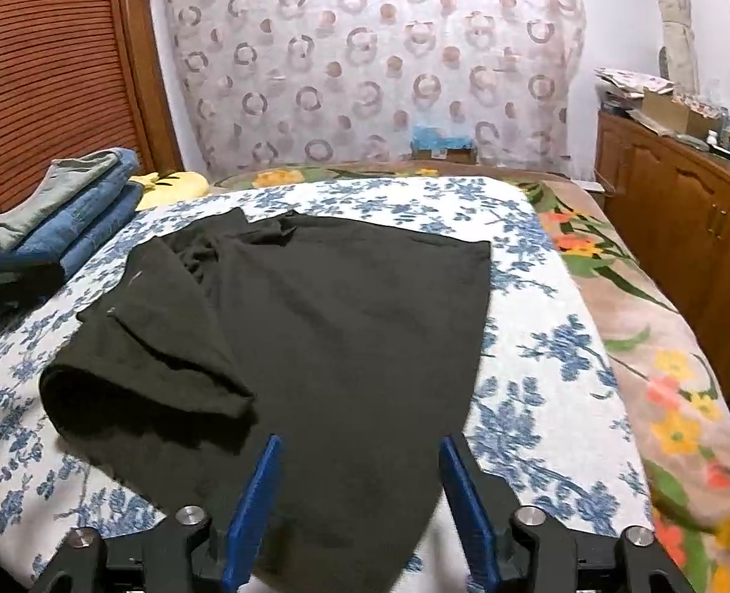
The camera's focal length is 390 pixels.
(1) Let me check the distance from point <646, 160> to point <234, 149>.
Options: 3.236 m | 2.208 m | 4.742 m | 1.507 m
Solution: 2.208 m
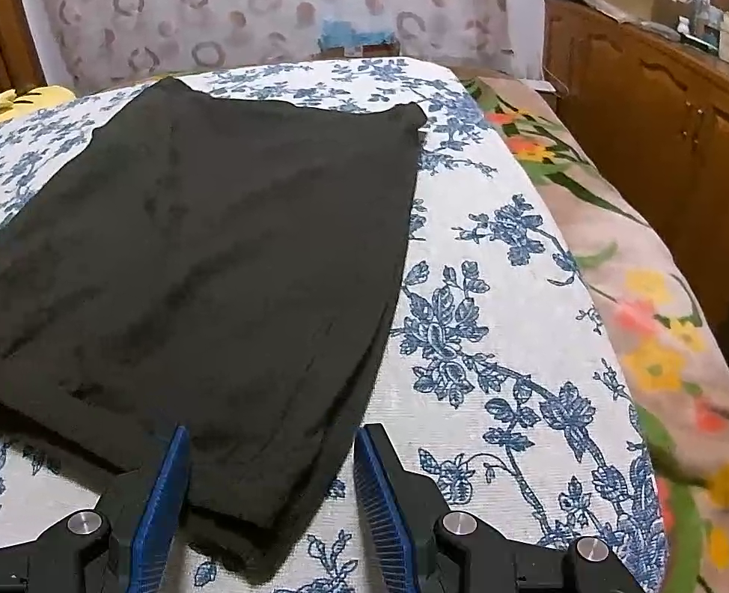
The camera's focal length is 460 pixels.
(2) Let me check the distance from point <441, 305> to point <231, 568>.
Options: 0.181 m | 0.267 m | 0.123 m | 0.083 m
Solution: 0.123 m
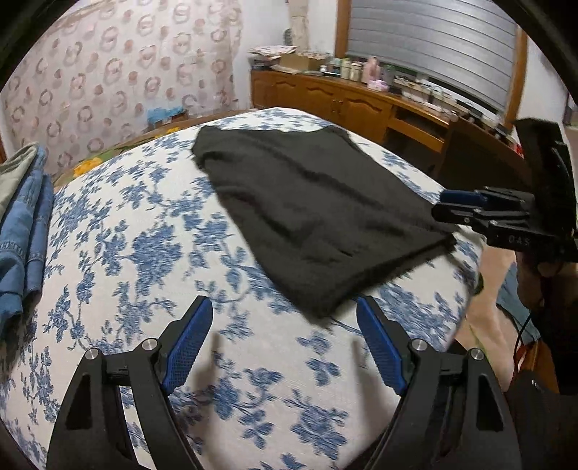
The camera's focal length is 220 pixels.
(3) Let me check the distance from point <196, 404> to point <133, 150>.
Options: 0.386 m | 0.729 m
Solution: 0.386 m
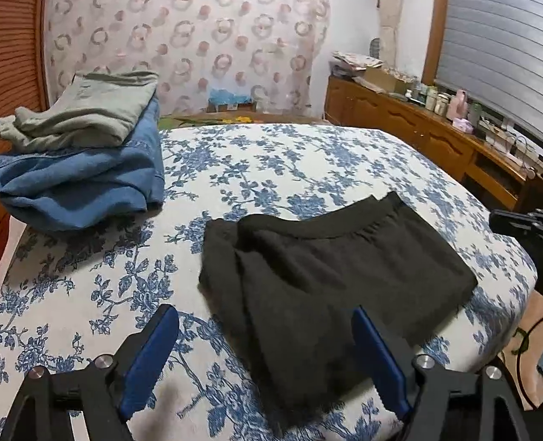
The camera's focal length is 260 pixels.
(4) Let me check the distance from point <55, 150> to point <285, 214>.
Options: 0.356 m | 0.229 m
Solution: 0.229 m
